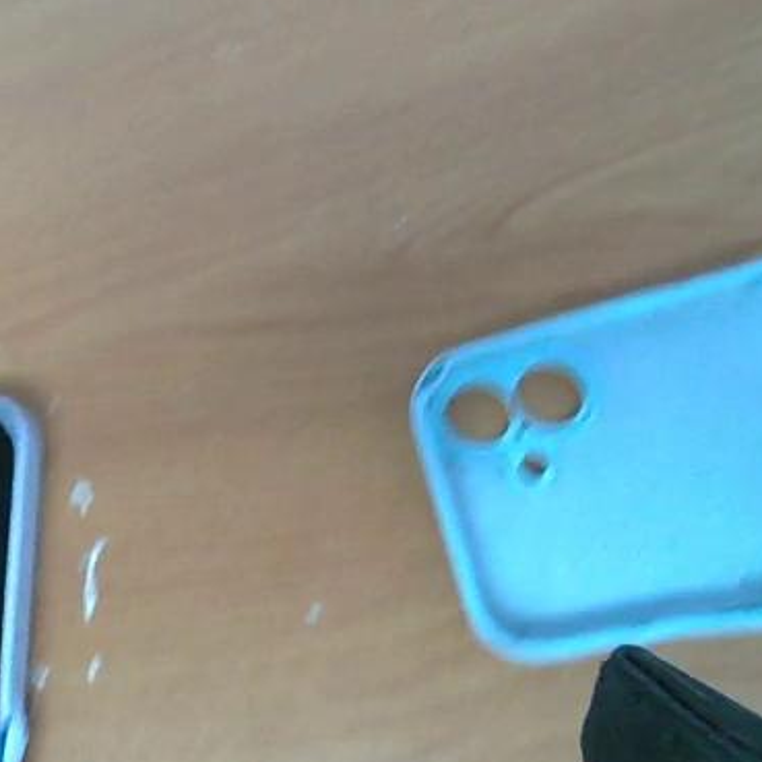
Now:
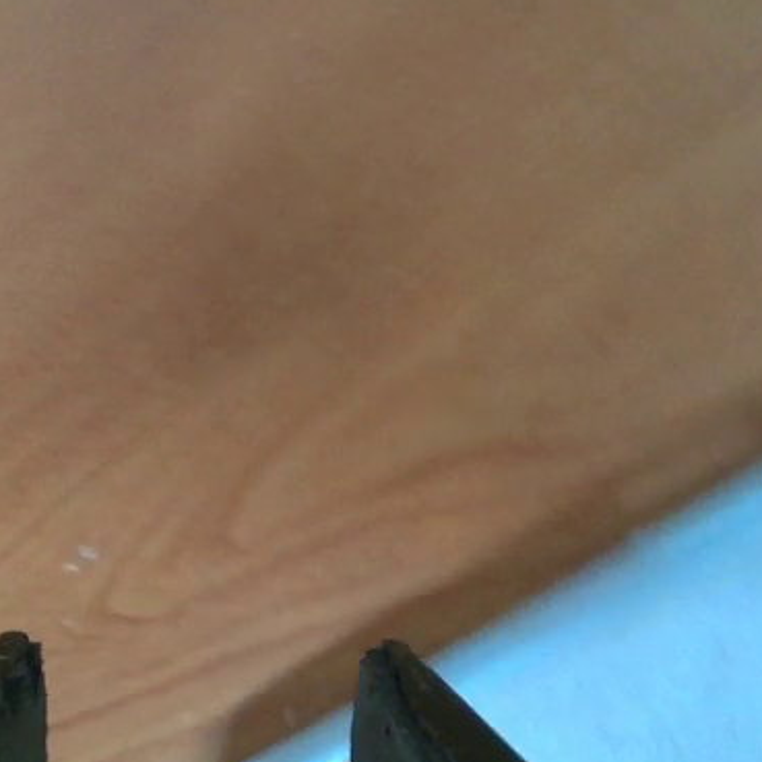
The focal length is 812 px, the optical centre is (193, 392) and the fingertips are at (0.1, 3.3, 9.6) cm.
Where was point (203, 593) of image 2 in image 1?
[469, 260]
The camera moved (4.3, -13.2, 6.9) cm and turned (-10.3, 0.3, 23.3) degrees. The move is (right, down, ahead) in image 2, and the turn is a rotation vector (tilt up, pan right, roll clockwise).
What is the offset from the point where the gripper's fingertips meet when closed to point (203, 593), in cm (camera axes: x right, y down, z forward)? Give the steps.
Match in image 1: (469, 260)
Lens distortion: small
With the camera's turn undone = (469, 260) rotated by (10.3, -0.3, -23.3) degrees = (371, 2)
Shift in y = 2 - 593 = -591 px
Pixels from centre = 2 - 392 = -390 px
Depth = (focal length × move down - pixels from centre × move ahead) / shift = (812 × (-13.2) - (-390) × 6.9) / (-591) = (-10718.4 - (-2691)) / (-591) = -8027.4 / (-591) = 13.6 cm
Right of the camera = (x - centre x) × depth / focal length = (203 - 193) × 13.6 / 812 = 0.2 cm
Down from the camera = (y - centre y) × depth / focal length = (593 - 392) × 13.6 / 812 = 3.4 cm
From the fingertips = (right, down, depth) - fingertips = (0.2, 3.4, 13.6) - (0.1, 3.3, 9.6) = (0.1, 0.1, 4.0) cm
Between the fingers? no
